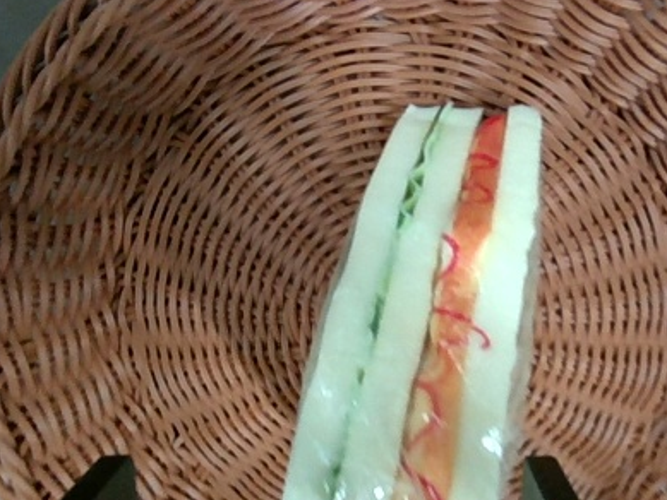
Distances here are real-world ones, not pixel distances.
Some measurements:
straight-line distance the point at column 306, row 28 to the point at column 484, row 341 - 5.1 in
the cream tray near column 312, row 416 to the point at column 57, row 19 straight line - No cream tray visible
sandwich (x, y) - column 420, row 353
